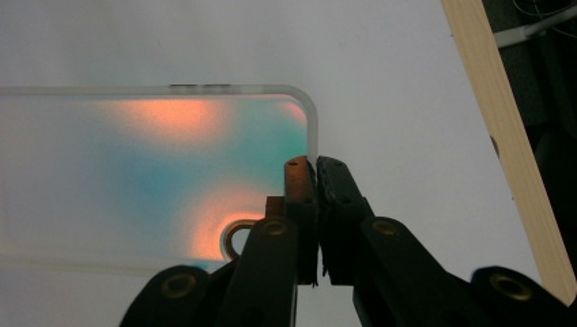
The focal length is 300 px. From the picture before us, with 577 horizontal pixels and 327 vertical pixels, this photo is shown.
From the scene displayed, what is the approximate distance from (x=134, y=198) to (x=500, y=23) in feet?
5.358

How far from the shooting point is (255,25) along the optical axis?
25.1 cm

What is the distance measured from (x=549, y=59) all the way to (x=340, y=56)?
1656 mm

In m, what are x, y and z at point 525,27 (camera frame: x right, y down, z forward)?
(1.051, -0.596, 1.295)

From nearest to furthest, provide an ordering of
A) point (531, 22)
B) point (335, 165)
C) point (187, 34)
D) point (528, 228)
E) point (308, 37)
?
point (335, 165) → point (187, 34) → point (308, 37) → point (528, 228) → point (531, 22)

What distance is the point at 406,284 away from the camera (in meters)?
0.053

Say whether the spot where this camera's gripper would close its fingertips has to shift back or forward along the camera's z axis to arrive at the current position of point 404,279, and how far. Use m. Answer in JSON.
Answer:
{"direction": "back", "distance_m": 0.058}

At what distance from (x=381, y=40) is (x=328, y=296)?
0.818 ft

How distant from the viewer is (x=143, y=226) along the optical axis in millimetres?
210

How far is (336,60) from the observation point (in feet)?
0.905

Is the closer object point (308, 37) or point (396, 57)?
point (308, 37)

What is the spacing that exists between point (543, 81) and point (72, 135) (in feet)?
5.917

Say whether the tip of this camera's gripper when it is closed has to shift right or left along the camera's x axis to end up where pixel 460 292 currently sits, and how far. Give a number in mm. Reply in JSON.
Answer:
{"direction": "right", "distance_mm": 21}

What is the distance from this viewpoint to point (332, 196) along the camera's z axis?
8.2 cm

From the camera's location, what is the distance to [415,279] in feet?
0.178

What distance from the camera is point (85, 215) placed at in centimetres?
20.2

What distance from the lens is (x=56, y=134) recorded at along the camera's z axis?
0.201m

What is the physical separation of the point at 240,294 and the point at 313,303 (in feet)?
0.743

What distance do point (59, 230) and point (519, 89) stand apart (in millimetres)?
1665

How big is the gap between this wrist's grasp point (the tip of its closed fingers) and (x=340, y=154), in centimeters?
16.4

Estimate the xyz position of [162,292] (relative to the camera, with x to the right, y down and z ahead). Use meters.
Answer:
(-0.023, 0.024, 0.054)

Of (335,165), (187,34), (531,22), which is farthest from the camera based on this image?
(531,22)

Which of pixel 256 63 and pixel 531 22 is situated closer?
pixel 256 63

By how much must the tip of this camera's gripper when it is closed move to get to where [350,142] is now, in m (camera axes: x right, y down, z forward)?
(0.049, -0.026, 0.163)

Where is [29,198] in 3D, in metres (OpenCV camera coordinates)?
(-0.171, 0.023, 0.194)

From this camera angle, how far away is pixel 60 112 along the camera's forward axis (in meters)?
0.201
